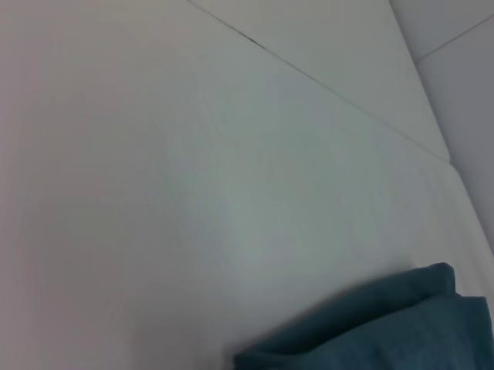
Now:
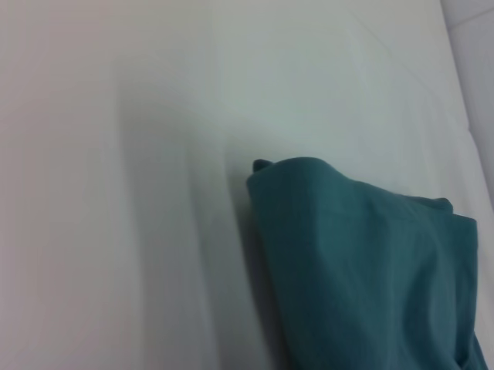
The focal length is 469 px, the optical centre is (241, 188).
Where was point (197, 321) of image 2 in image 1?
out of view
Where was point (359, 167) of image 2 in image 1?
[315, 237]
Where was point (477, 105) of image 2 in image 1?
[455, 136]
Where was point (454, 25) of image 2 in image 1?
[419, 57]
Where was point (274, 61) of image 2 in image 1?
[192, 138]
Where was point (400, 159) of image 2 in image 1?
[369, 215]
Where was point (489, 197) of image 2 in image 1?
[483, 231]
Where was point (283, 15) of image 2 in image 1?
[204, 84]
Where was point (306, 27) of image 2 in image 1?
[234, 92]
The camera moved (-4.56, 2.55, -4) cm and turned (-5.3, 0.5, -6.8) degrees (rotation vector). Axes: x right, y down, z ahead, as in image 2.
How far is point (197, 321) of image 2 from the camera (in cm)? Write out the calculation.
Same point in image 1: out of view, so can't triangulate
Depth ≈ 19.2 cm
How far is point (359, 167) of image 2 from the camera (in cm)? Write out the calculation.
Same point in image 1: (315, 237)
Lens distortion: small
With the camera's turn undone = (315, 237) rotated by (5.3, -0.5, 6.8) degrees = (307, 202)
Parallax in x = 307 − 359 = -52 px
Pixels from centre = 307 − 241 = 66 px
Depth = (focal length × move right − pixels from centre × move ahead) ÷ parallax = (469 × (-4.56) − 66 × (-4)) ÷ (-52) = (-2138.64 − (-264)) ÷ (-52) = -1874.64 ÷ (-52) = 36.1 cm
